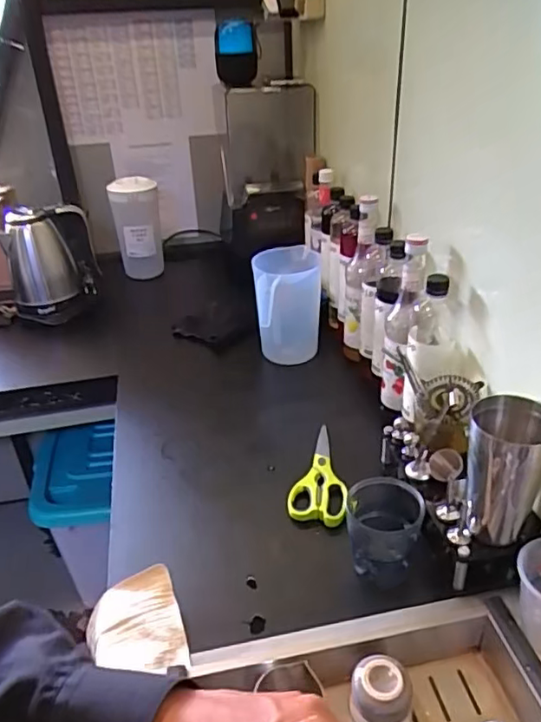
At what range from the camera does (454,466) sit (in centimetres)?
73.6

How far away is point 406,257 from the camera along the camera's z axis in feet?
2.72

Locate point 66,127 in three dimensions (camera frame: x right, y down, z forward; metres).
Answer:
(-0.496, -0.568, 1.377)

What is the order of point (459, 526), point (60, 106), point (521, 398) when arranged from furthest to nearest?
point (60, 106), point (459, 526), point (521, 398)

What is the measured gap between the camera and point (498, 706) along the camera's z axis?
24.09 inches

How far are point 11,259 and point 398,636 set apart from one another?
1.06m

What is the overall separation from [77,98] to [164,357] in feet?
2.33

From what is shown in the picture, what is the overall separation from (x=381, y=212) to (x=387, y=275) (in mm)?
152

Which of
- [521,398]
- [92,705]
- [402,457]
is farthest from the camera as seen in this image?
[402,457]

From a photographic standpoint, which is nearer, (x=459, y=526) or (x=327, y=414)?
(x=459, y=526)

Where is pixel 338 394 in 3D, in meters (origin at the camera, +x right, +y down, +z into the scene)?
(0.122, 0.060, 1.019)

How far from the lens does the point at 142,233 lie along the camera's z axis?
141.9 cm

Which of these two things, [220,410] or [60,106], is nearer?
[220,410]

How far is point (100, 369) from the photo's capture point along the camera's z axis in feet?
3.91

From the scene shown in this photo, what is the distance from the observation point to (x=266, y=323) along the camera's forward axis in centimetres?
103.0

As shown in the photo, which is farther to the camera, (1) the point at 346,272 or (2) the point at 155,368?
(2) the point at 155,368

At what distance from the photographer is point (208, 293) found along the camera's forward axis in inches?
61.86

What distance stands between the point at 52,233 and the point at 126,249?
0.23 metres

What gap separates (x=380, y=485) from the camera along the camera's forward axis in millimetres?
692

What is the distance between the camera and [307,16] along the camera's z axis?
124.8cm

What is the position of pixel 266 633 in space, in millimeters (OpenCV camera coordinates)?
(-4, 312, 649)

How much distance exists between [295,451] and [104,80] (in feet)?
3.38

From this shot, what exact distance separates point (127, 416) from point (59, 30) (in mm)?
937
